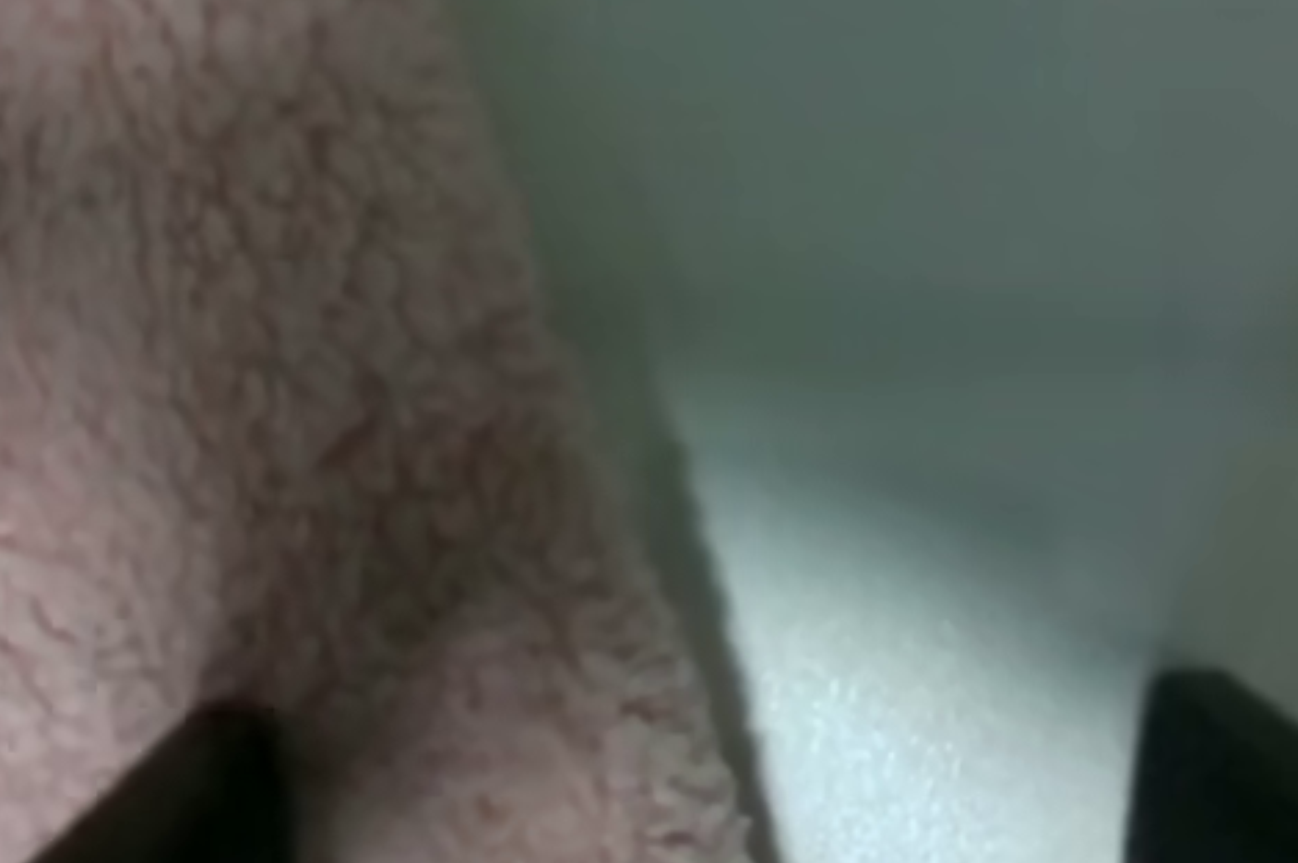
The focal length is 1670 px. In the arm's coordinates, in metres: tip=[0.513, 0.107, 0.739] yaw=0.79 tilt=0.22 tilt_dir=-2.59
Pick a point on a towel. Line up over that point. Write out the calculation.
Towel: at (159, 405)
Where the gripper would land: (692, 806)
Gap right in the image: about -0.037 m
Gap up in the image: about 0.031 m
Image right, in the arm's axes = (cos(yaw), sin(yaw)) = (cos(0.79), sin(0.79)) = (0.704, 0.710)
Image up, in the arm's axes = (-sin(yaw), cos(yaw)) = (-0.710, 0.704)
Move = gap right * image right + gap up * image up = -0.037 * (0.704, 0.710) + 0.031 * (-0.710, 0.704) = (-0.048, -0.004) m
New position = tip + move = (0.513, 0.107) + (-0.048, -0.004) = (0.465, 0.103) m
Distance to move = sqrt((-0.048)^2 + (-0.004)^2) = 0.048 m
Lined up already (within 0.02 m)? 0.048 >= 0.02, so no
